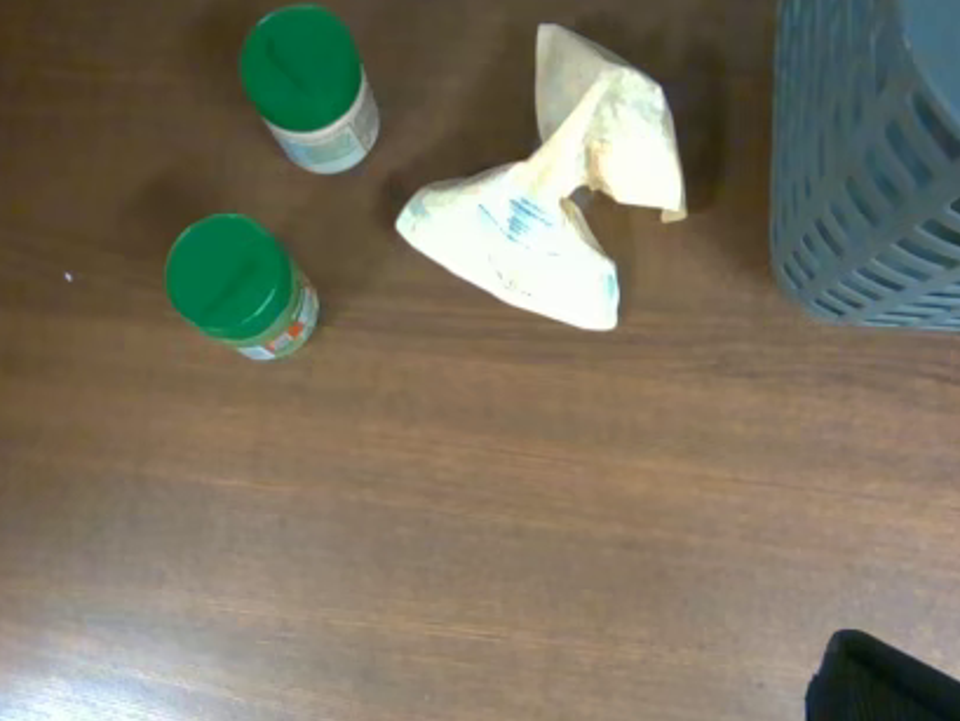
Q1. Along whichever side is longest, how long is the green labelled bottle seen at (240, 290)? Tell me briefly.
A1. 3.7 inches or so.

